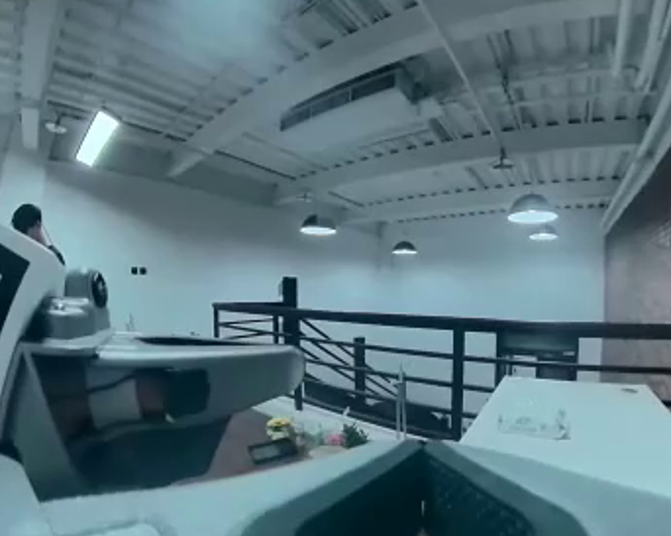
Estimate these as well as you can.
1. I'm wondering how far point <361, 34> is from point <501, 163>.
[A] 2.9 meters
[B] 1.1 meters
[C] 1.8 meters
C
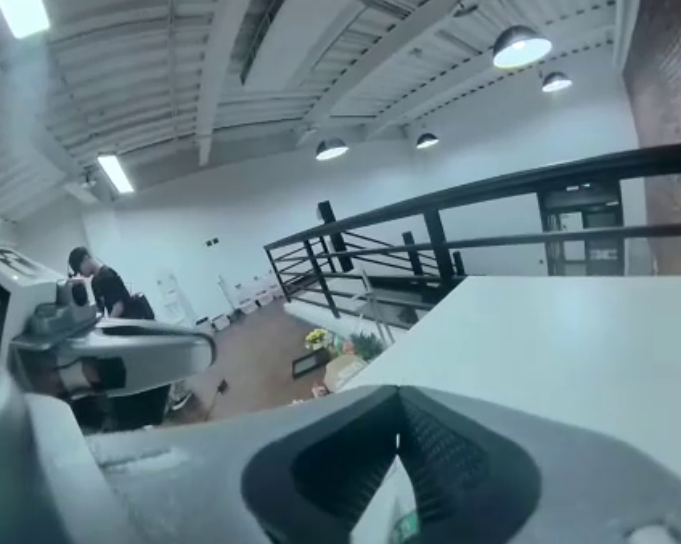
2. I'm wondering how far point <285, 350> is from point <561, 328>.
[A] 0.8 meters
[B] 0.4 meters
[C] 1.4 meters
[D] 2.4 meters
D
